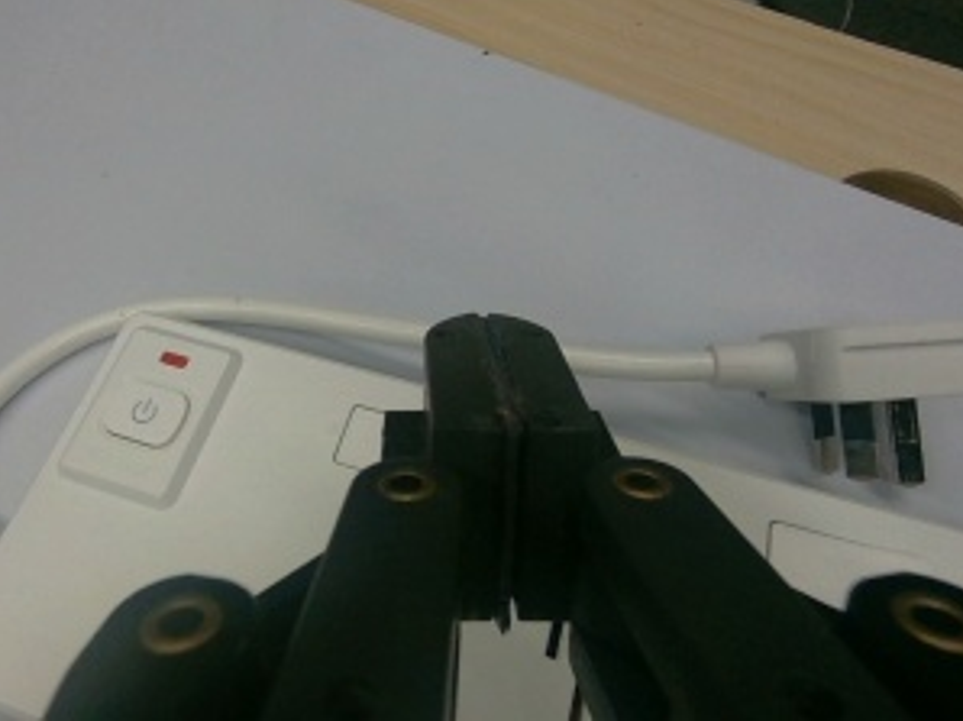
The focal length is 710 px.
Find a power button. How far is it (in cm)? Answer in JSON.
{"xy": [143, 412], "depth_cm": 15.6}
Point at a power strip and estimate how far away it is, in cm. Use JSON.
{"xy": [221, 438], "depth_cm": 15.4}
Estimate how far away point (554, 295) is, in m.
0.20
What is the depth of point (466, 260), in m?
0.20
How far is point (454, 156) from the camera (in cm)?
22.4
